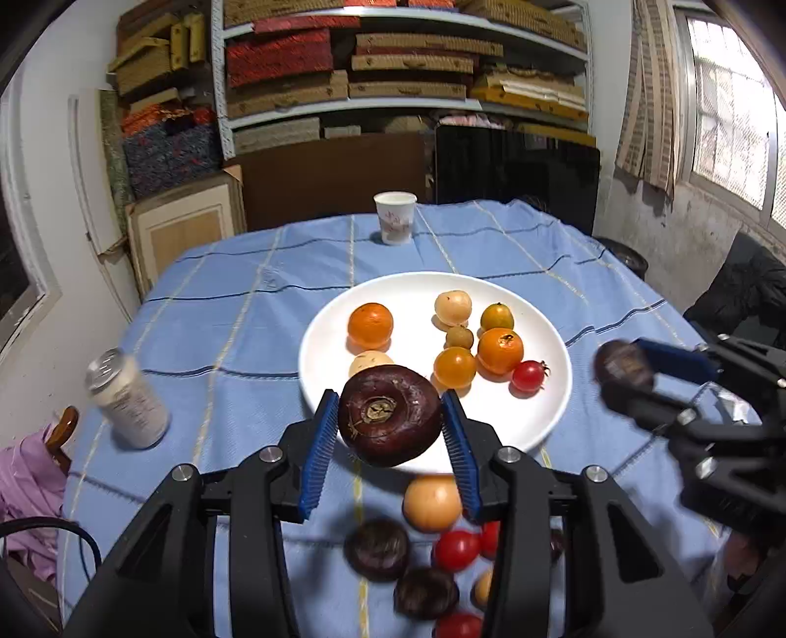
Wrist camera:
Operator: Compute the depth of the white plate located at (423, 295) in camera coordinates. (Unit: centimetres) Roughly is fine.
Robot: 37 centimetres
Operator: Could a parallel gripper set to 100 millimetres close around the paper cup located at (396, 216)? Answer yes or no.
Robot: yes
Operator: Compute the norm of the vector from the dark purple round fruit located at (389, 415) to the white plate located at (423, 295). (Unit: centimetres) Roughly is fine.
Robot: 27 centimetres
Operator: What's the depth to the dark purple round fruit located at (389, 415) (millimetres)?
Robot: 108 millimetres
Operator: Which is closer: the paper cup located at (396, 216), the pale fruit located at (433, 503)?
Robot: the pale fruit
